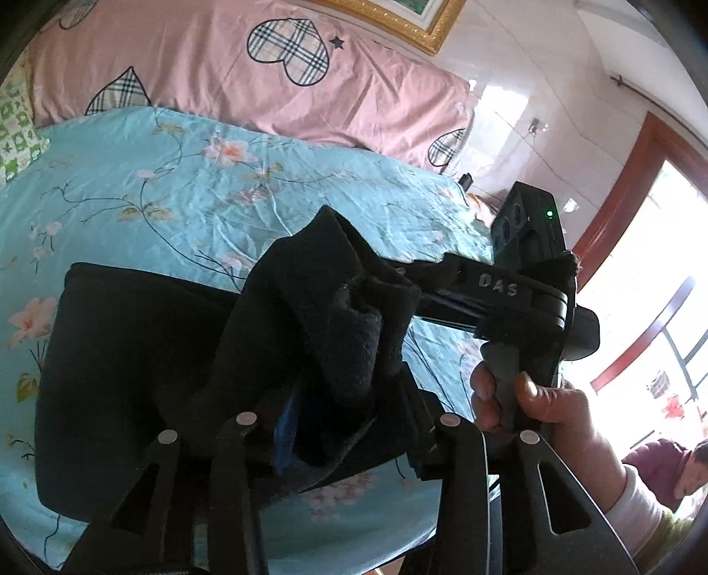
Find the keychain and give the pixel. not in the image
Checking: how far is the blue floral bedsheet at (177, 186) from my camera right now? approx. 312 millimetres
